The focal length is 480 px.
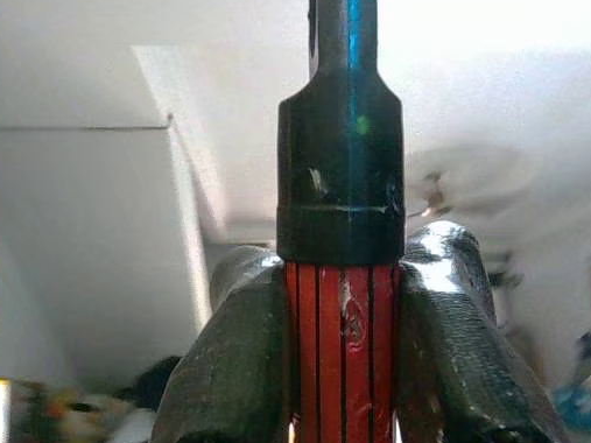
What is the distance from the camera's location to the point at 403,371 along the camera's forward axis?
0.242ft

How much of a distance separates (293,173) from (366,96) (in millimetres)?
17

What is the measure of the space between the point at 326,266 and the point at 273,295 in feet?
0.04

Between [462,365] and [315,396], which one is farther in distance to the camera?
[315,396]

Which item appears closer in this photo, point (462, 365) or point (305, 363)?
point (462, 365)

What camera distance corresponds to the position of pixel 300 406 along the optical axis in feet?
0.27

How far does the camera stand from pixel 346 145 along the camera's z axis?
77 mm

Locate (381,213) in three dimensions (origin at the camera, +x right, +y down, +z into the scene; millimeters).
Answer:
(14, -1, 79)

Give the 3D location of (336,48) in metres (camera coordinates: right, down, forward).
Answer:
(0.007, -0.029, 0.080)

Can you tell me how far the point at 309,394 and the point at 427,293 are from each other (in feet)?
0.09

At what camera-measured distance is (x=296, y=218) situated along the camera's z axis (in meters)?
0.08

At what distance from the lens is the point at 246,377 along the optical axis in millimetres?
59

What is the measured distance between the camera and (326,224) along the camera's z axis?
78 mm

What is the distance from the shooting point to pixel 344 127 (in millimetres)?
77

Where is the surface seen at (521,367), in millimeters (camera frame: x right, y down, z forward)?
(29, 19, 59)

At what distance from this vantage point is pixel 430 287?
75 mm

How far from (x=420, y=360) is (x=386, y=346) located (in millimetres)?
11

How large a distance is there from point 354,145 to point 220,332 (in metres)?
0.04

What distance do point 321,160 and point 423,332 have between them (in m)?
0.03

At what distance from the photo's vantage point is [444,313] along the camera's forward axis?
68 mm
